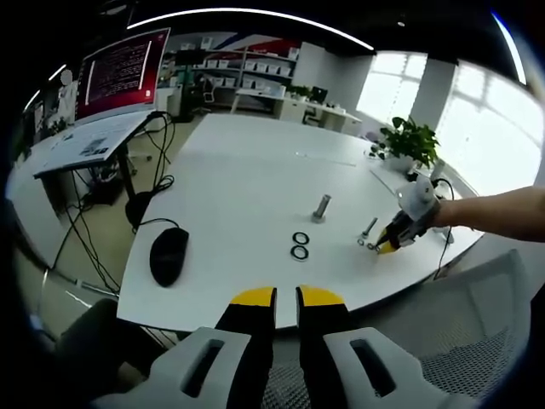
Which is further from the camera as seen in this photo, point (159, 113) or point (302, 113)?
point (302, 113)

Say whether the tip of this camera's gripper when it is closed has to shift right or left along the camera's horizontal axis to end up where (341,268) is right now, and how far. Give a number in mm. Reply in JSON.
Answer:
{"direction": "right", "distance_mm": 119}

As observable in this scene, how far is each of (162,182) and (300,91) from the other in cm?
348.4

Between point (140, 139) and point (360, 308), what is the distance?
3.821m

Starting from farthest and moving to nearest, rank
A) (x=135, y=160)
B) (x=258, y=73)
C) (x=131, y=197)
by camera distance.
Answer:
(x=258, y=73)
(x=135, y=160)
(x=131, y=197)

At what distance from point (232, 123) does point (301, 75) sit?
198.10 inches

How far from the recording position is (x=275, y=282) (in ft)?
0.915

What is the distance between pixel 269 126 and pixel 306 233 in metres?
0.785

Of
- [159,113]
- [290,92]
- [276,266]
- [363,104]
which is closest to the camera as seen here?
[276,266]

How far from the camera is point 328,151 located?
834mm

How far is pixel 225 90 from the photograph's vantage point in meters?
4.366

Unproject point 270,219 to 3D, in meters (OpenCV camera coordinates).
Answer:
(-0.026, 0.026, 0.389)

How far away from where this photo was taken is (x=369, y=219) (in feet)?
1.550

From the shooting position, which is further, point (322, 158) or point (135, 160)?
point (135, 160)

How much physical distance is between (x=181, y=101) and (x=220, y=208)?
4.330 meters

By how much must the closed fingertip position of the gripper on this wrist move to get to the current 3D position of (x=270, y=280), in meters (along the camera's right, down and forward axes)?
(-0.017, 0.070, 0.155)

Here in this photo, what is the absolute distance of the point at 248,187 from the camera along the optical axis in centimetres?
45.9

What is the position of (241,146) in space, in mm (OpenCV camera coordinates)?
(-157, -233, 655)

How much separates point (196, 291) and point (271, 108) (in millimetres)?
5480

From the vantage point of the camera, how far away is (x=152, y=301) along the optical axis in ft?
0.635

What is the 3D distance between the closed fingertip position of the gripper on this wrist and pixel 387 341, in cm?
8.9

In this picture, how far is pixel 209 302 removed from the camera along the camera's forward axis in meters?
0.225

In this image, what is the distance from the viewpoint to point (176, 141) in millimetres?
2491

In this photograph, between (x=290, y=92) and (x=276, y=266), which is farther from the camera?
(x=290, y=92)

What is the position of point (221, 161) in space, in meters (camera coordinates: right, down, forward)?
(-0.193, -0.147, 0.540)

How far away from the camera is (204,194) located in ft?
1.324

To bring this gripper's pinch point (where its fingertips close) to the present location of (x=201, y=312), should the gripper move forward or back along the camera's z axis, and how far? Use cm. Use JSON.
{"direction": "forward", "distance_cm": 8.6}
